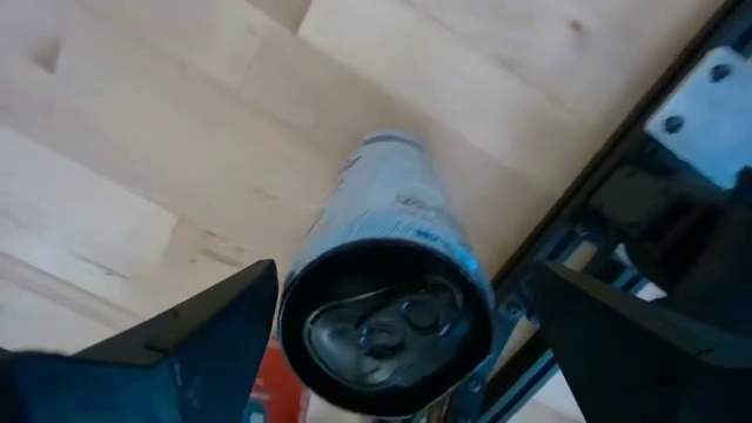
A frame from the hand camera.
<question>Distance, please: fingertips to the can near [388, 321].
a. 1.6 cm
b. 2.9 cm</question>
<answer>a</answer>
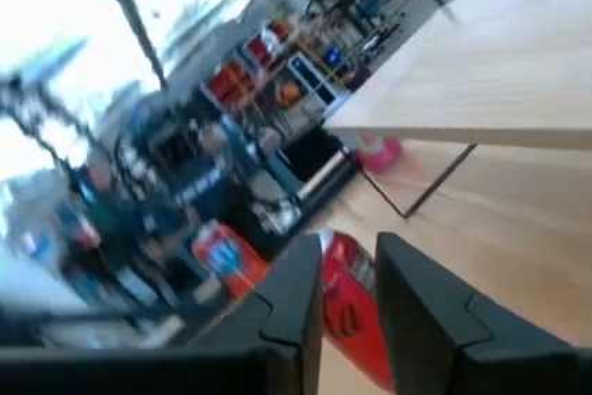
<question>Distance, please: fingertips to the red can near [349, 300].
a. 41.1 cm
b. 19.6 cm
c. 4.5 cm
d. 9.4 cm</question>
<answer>b</answer>
